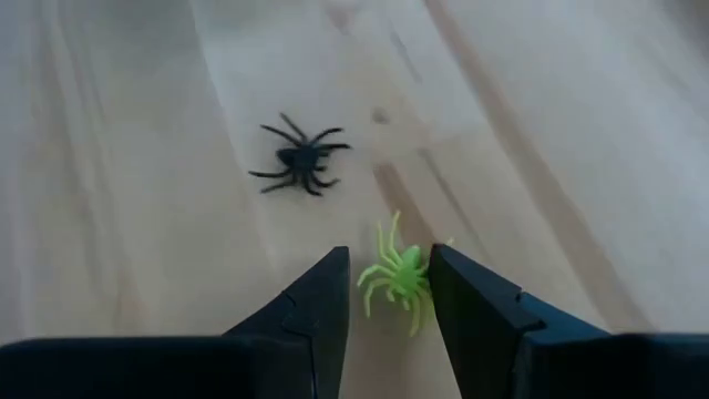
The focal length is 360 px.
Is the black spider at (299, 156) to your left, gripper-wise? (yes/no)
yes

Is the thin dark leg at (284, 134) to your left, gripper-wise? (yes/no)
yes

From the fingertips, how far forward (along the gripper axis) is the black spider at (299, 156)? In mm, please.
Approximately 29 mm.

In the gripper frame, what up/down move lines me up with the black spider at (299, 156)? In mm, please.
You'd move 25 mm up.

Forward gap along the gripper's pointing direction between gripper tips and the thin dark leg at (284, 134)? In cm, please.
Still 3.4 cm.

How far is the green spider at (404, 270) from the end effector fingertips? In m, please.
About 0.006 m from the green spider at (404, 270).

